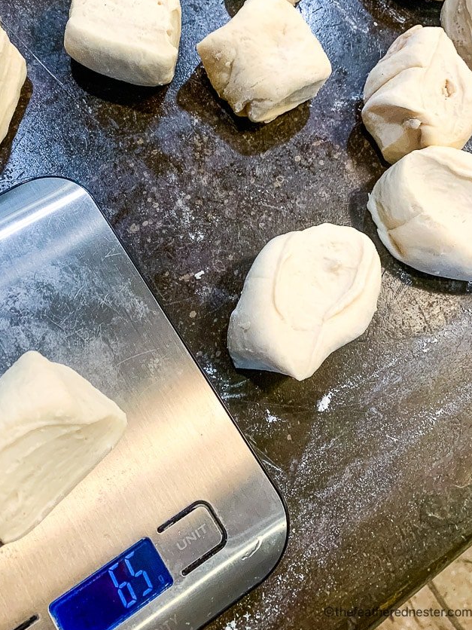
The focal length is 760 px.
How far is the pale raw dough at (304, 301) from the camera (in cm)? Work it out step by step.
Opposite edges: (303, 229), (303, 380)
Actual size ≈ 7.2 cm
Size in pixels = 380 - 229 = 151 px
Distance = focal length · actual size / size in pixels = 760 · 7.2 / 151 = 36.2 cm
